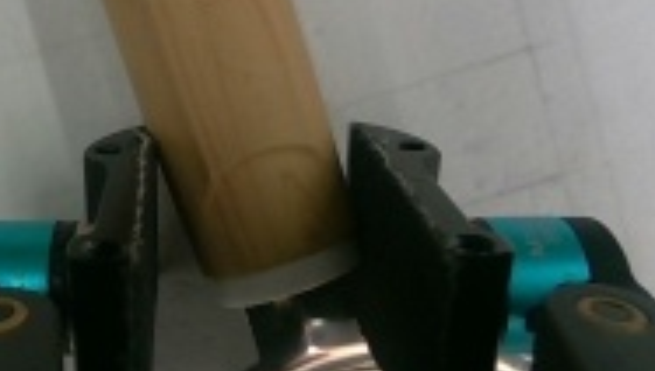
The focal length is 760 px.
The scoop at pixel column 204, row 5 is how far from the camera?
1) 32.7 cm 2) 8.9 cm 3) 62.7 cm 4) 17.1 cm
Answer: 2
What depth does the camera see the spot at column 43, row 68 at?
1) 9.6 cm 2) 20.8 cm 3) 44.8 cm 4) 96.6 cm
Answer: 1
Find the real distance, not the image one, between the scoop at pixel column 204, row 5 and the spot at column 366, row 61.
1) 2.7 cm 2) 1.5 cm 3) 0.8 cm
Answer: 1
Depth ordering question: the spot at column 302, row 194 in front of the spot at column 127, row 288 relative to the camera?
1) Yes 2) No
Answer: 2
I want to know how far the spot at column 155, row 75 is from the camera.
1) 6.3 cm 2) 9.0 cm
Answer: 2
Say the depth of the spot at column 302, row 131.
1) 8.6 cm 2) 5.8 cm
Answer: 1
